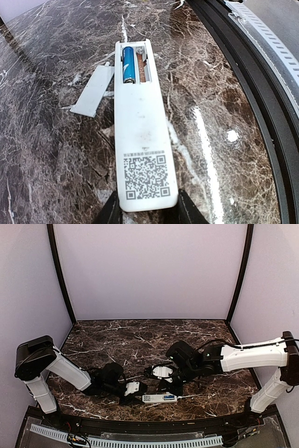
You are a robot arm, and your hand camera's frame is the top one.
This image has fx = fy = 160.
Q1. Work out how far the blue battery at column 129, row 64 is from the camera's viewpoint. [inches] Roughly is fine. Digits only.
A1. 5

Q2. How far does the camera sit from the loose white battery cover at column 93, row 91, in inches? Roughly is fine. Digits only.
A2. 6

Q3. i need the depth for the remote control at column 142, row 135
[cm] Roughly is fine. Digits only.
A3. 10

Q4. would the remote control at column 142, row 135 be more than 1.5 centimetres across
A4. Yes.

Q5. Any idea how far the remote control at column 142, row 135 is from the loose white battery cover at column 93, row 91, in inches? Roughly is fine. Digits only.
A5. 3

